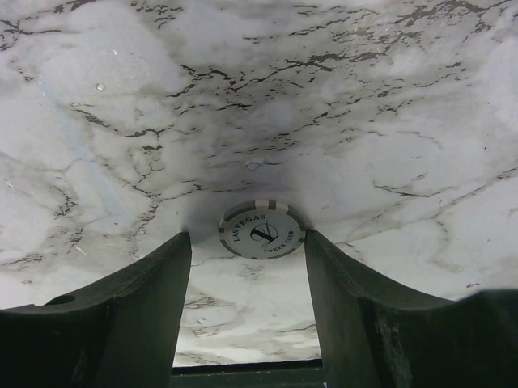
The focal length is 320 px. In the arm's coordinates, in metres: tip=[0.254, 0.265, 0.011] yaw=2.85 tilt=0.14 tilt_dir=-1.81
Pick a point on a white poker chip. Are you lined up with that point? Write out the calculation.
White poker chip: pixel (257, 229)
Spot straight below the gripper: (248, 237)
Error right in the picture ≈ 0.004 m
Error up in the picture ≈ 0.007 m
Picture right, in the arm's axes = (cos(yaw), sin(yaw)) = (cos(2.85), sin(2.85)) = (-0.958, 0.287)
Picture up, in the arm's axes = (-sin(yaw), cos(yaw)) = (-0.287, -0.958)
Move = error right × picture right + error up × picture up = 0.004 × (-0.958, 0.287) + 0.007 × (-0.287, -0.958) = (-0.006, -0.006) m
Target = tip + move = (0.254, 0.265) + (-0.006, -0.006) = (0.248, 0.259) m
Length of the move = √((-0.006)² + (-0.006)²) = 0.008 m
Lined up (within 0.02 m)? 0.008 < 0.02, so yes
